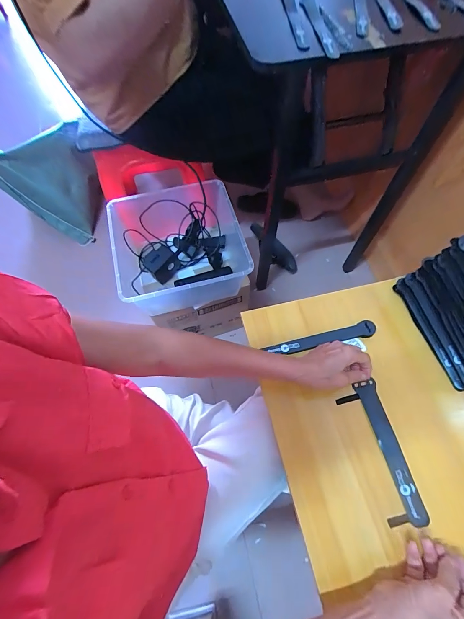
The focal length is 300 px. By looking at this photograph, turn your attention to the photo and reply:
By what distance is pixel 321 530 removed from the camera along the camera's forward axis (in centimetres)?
41.6

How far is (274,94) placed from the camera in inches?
22.13

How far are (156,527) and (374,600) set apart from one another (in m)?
0.249

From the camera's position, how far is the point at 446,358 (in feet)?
1.563

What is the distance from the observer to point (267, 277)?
3.823 ft

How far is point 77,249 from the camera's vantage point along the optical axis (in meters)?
1.261

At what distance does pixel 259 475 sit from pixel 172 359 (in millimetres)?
230

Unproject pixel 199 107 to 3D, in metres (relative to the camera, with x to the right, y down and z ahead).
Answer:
(-0.072, -0.458, 0.670)

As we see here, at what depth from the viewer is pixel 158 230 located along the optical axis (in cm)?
82.7

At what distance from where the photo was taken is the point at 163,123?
2.378ft

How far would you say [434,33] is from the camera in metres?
0.486

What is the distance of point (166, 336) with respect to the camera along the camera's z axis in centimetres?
37.8

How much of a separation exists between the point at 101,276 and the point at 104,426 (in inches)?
45.53

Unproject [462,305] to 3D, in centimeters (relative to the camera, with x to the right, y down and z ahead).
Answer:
(35.4, -0.6, 45.6)

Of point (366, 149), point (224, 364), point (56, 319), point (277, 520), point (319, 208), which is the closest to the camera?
point (56, 319)

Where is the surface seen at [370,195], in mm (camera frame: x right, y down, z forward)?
(520, -427, 1113)

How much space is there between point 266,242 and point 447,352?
799 millimetres

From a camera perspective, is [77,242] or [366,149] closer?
[366,149]

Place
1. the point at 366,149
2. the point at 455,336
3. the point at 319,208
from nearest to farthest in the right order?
the point at 455,336
the point at 366,149
the point at 319,208

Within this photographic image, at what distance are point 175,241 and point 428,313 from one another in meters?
0.614

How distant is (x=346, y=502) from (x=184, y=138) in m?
0.838

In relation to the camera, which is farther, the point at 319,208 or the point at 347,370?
the point at 319,208
